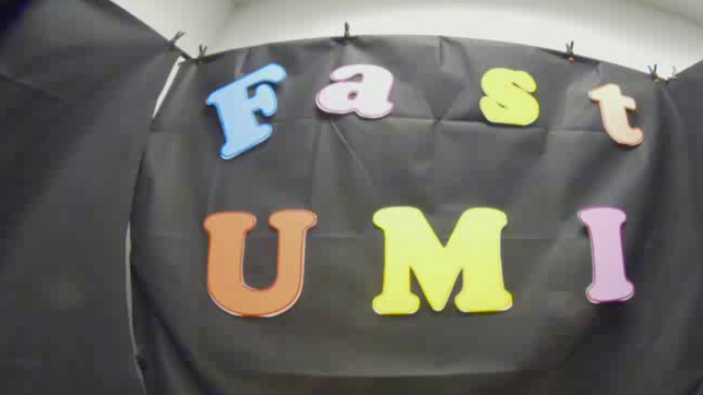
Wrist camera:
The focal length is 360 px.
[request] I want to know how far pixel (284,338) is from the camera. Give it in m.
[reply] 0.813 meters
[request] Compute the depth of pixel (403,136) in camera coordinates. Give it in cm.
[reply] 98.2 centimeters
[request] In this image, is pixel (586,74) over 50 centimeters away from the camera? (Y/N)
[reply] Y
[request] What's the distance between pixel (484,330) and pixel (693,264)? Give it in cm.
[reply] 75.2 centimeters
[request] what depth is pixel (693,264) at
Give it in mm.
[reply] 715 millimeters
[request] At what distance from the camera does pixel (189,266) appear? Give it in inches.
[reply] 36.2 inches
